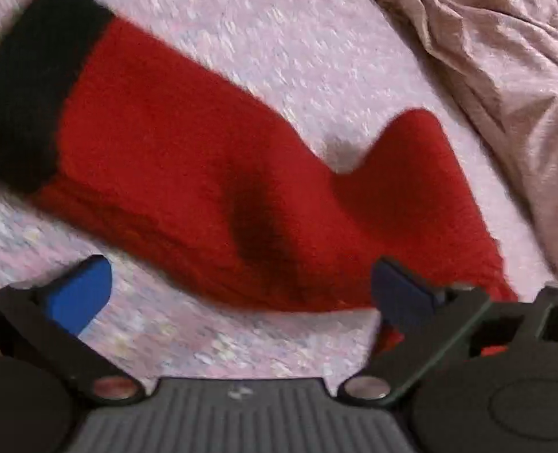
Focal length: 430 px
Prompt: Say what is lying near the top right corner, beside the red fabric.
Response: a crumpled pale cloth

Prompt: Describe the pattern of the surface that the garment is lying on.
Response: pale with mottled speckles

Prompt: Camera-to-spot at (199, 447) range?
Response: The depth is 52 mm.

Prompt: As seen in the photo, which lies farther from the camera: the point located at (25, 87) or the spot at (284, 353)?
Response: The spot at (284, 353) is further away.

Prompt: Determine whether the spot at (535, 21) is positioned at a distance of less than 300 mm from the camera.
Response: no

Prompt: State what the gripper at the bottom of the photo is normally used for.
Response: grasping and picking up objects

